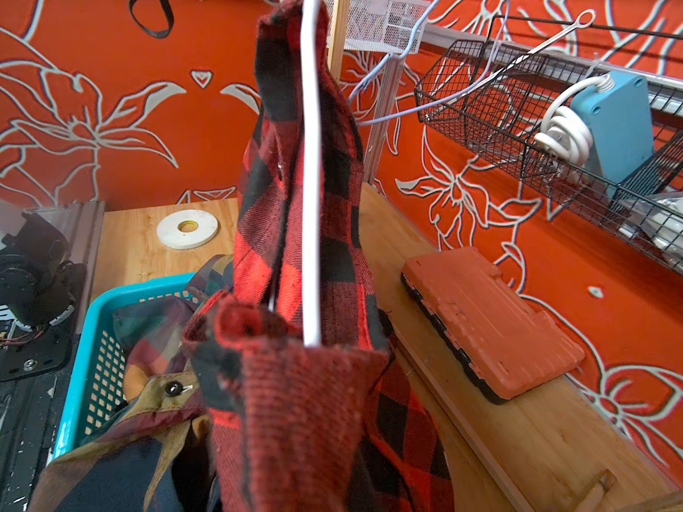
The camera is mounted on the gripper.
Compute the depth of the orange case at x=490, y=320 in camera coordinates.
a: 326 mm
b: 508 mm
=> b: 508 mm
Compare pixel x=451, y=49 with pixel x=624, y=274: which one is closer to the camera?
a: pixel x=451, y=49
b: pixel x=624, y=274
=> b: pixel x=624, y=274
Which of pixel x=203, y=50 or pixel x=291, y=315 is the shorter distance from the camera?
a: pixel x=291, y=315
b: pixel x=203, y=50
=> a: pixel x=291, y=315
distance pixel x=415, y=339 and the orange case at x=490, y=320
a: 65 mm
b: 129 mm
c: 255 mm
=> b: 129 mm
